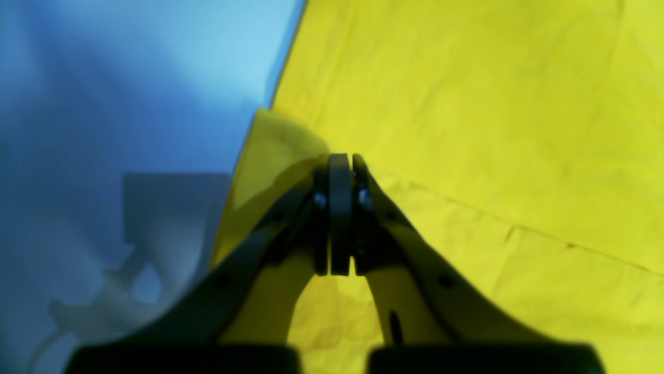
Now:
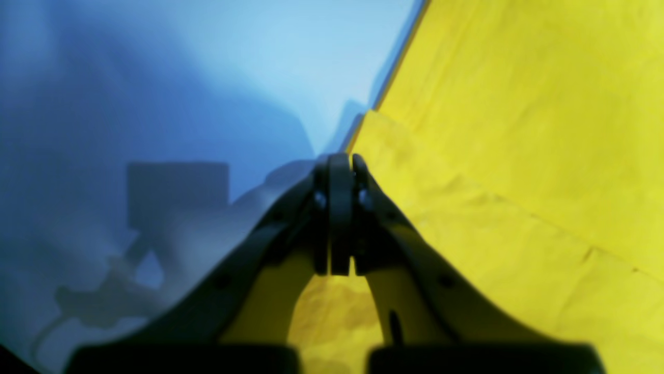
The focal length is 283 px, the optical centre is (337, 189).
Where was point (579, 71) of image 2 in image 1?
[486, 45]
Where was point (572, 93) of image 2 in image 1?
[482, 69]
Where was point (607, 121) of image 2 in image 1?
[521, 95]
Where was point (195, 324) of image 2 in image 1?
on the gripper
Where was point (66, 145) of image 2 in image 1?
out of view
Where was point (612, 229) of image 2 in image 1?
[540, 206]
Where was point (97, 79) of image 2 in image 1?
out of view
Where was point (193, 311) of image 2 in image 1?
on the gripper
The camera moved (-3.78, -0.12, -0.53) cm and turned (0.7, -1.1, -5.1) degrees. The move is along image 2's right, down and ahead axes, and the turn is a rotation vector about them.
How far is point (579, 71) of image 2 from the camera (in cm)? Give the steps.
Match in image 1: (486, 45)
Lens distortion: small
Corrected for the turn = (486, 45) rotated by (-0.7, 1.1, 5.1) degrees = (504, 62)
Disparity in x = 504 - 579 = -75 px
Pixels from centre = 504 - 337 = 167 px
Depth = (focal length * move right - pixels from centre * move ahead) / disparity = (283 * (-3.78) - 167 * (-0.53)) / (-75) = (-1069.74 - (-88.51)) / (-75) = -981.23 / (-75) = 13.1 cm
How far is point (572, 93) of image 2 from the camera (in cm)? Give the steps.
Match in image 1: (482, 69)
Lens distortion: small
Corrected for the turn = (482, 69) rotated by (-0.7, 1.1, 5.1) degrees = (498, 85)
Disparity in x = 498 - 572 = -74 px
Pixels from centre = 498 - 337 = 161 px
Depth = (focal length * move right - pixels from centre * move ahead) / disparity = (283 * (-3.78) - 161 * (-0.53)) / (-74) = (-1069.74 - (-85.33)) / (-74) = -984.41 / (-74) = 13.3 cm
